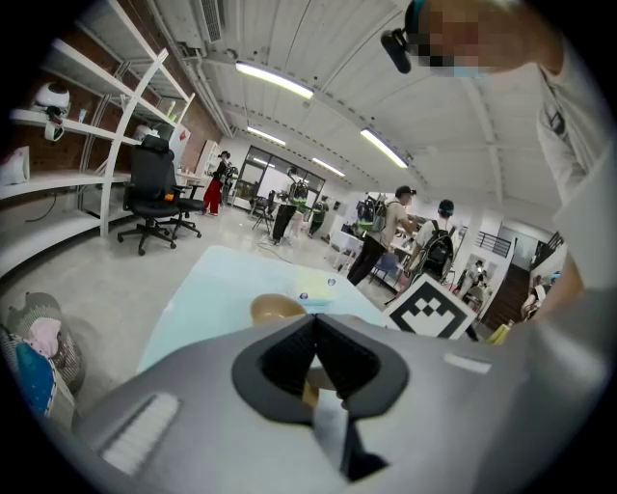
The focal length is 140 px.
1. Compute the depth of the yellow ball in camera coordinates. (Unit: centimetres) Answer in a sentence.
I can't tell, because I don't see any yellow ball.
2. Hey, which is nearer the camera, the bowl or the surface at x=216, y=135? Tell me briefly.
The bowl is closer to the camera.
3. Let me know the depth of the surface at x=331, y=113. (Unit: centimetres) Tell me briefly.
Looks like 221 cm.
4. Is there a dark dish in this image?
No
